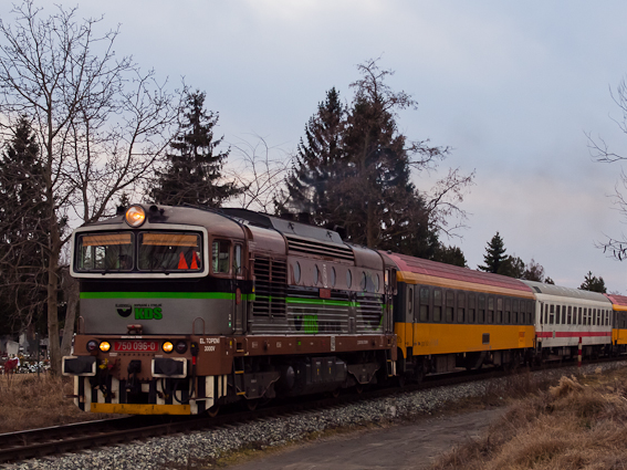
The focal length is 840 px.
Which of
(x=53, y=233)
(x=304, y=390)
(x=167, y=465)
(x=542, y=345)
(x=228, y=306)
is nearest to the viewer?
(x=167, y=465)

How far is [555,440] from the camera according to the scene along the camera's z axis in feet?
33.8

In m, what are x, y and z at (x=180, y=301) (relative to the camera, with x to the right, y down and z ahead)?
(-2.14, 1.07, 13.62)

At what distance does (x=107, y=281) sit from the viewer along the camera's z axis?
14.1 metres

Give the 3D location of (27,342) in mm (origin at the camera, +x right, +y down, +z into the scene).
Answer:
(-17373, 6502, 51600)

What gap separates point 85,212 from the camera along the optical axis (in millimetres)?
20857

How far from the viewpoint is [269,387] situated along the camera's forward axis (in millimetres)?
15919

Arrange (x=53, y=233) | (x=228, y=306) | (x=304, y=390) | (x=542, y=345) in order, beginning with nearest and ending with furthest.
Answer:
(x=228, y=306) < (x=304, y=390) < (x=53, y=233) < (x=542, y=345)

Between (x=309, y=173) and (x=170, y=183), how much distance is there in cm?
2377

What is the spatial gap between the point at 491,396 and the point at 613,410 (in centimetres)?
978

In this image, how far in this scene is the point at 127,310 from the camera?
13.9m

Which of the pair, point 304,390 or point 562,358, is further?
point 562,358

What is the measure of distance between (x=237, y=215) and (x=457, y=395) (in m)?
9.47

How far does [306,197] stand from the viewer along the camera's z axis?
5056 cm

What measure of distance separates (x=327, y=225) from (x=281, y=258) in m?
26.4

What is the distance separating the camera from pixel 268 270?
1529 centimetres

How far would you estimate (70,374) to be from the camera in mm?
13651

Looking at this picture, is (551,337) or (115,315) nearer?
(115,315)

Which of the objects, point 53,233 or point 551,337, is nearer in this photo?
point 53,233

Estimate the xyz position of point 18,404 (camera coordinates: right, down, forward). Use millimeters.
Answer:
(-5656, 3241, 16328)

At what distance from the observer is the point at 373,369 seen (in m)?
20.7

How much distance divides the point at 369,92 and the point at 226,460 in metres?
31.1

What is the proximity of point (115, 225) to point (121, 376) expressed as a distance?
98.9 inches
